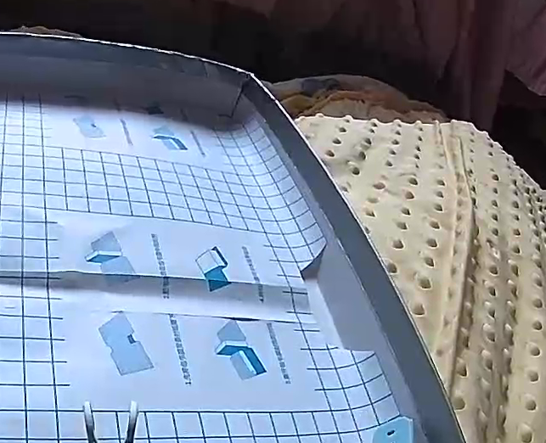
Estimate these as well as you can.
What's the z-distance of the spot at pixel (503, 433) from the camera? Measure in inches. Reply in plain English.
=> Relative to the camera, the spot at pixel (503, 433) sits at a depth of 9.9 in.
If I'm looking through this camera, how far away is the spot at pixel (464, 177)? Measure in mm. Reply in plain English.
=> Along the camera's viewing axis, the spot at pixel (464, 177) is 403 mm out.
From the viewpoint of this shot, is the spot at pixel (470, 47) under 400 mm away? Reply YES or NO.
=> NO
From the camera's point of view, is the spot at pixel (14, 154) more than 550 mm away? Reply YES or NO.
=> NO
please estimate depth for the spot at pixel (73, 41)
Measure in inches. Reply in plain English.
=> The range from the camera to the spot at pixel (73, 41) is 11.5 in.
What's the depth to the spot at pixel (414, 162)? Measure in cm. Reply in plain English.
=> The spot at pixel (414, 162) sits 41.4 cm from the camera.
